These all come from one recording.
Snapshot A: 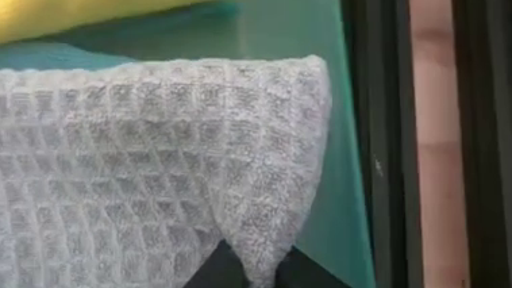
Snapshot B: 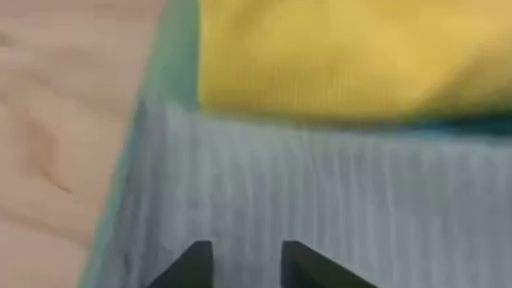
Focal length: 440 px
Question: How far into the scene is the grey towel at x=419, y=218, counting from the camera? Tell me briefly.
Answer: 6.0 inches from the camera.

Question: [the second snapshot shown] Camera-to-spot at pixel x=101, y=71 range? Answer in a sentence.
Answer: It's roughly 9.6 inches from the lens.

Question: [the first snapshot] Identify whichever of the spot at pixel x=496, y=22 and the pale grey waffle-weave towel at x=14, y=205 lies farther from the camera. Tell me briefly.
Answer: The spot at pixel x=496, y=22, I'd say.

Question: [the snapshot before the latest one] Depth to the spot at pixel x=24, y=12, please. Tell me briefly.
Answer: Close to 4.3 inches.

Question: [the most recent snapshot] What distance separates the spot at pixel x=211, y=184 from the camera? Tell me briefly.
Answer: About 6.1 inches from the camera.

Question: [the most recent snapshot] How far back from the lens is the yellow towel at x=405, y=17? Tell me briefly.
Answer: 6.9 inches from the camera.

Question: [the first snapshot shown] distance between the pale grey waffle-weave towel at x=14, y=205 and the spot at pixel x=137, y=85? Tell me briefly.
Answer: 1.7 inches

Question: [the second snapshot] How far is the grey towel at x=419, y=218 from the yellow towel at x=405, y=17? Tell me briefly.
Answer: Approximately 3.0 inches.

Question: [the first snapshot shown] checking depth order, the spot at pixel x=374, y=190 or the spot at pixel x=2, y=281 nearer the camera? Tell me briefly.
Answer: The spot at pixel x=2, y=281.

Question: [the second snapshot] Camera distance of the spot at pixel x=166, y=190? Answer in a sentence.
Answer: Its depth is about 6.1 inches.

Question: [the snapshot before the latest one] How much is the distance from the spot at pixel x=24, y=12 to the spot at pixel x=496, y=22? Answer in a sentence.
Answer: It's about 7.0 inches.

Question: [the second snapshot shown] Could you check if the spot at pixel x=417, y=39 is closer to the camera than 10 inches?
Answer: yes

